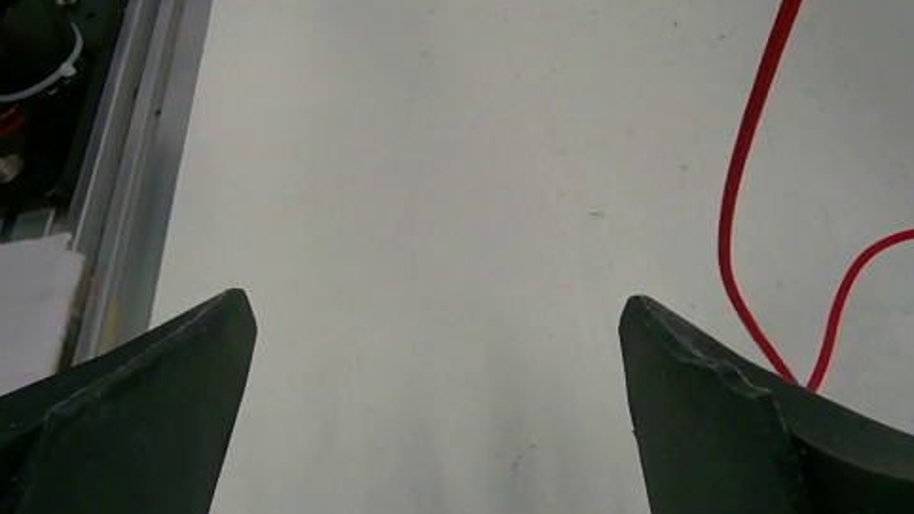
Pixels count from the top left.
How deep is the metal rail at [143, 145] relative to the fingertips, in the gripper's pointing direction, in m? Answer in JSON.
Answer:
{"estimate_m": 0.218}
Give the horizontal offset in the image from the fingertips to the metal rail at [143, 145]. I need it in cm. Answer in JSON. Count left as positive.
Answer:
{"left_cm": 17.7}
